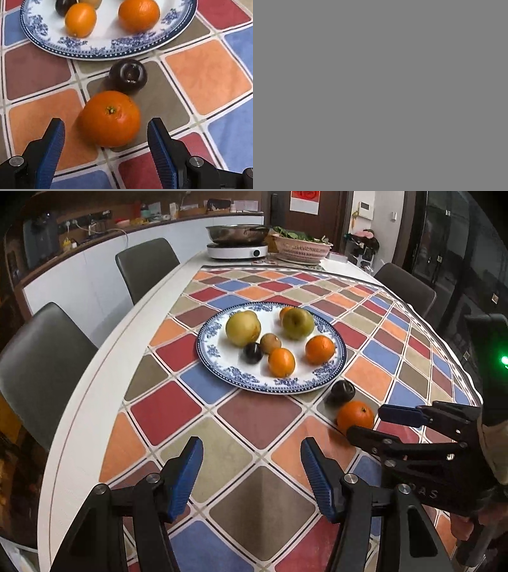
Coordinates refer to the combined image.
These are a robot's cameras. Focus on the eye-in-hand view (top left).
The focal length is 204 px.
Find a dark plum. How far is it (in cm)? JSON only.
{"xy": [127, 76], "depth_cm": 15.1}
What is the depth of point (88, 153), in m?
0.144
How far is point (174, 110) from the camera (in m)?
0.155
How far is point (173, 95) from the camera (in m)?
0.163
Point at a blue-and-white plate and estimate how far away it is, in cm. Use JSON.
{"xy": [182, 3], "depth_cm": 21.0}
